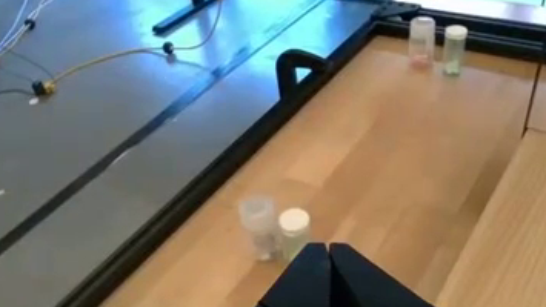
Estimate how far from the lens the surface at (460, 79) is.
67.1cm

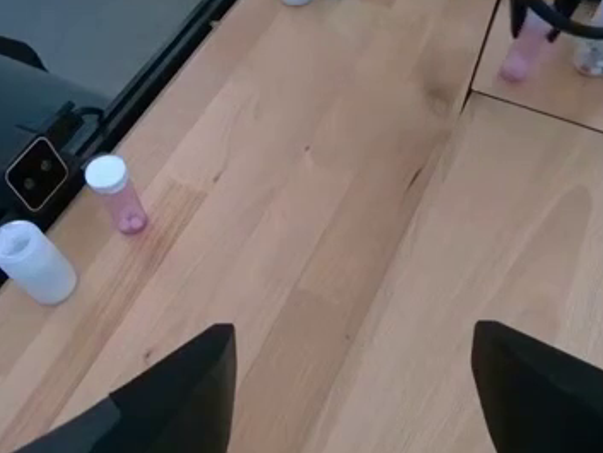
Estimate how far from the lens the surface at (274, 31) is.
52.6cm

